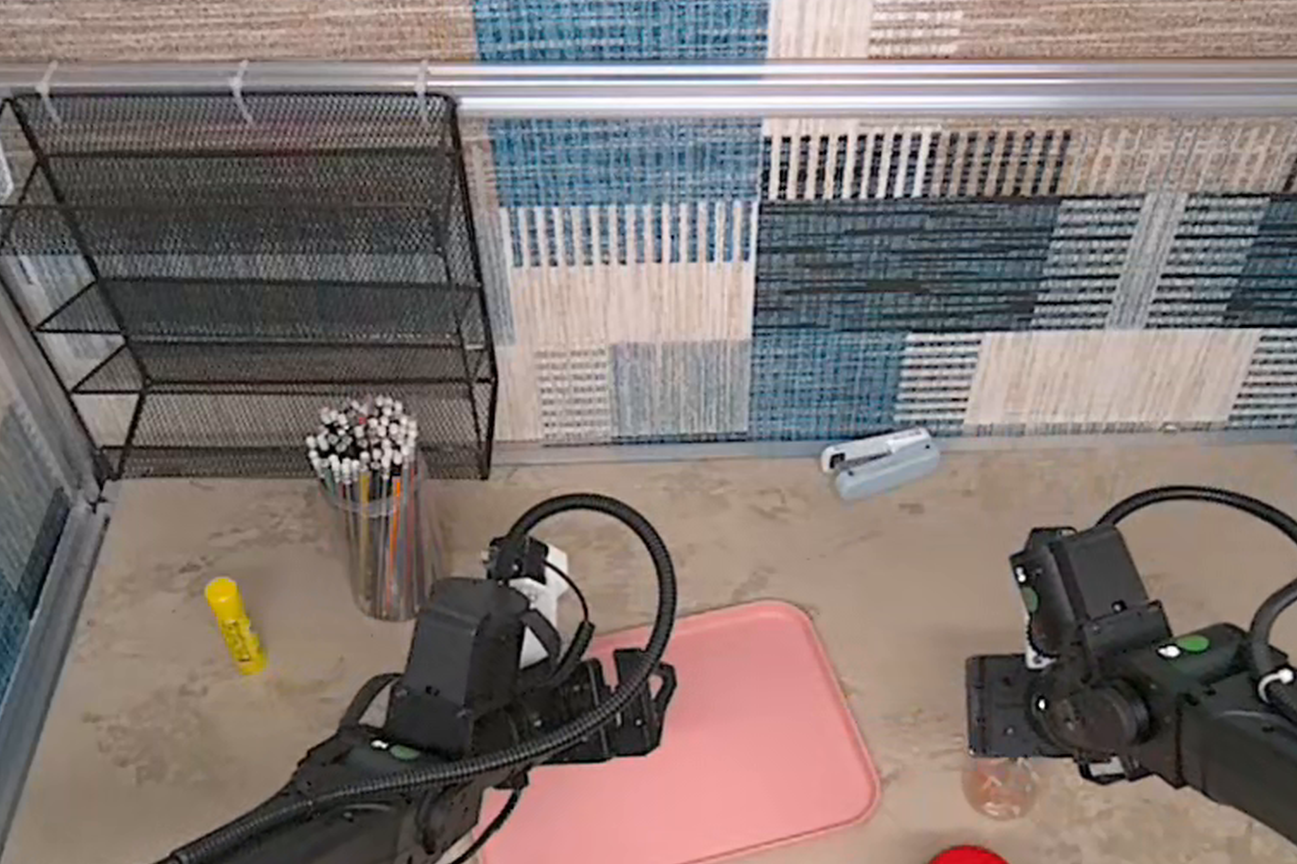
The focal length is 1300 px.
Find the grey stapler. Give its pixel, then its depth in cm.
(883, 466), 118.9 cm
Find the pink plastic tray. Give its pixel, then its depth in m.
(763, 711), 1.042 m
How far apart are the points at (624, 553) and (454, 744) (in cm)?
47.3
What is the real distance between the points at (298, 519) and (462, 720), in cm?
55.0
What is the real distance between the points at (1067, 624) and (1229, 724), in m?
0.135
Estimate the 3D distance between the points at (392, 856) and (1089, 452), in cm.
85.3
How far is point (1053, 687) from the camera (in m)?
0.774
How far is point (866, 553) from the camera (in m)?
1.152
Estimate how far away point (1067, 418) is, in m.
1.268
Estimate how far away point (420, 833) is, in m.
0.665
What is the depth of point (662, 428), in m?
1.261
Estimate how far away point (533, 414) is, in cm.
123.5
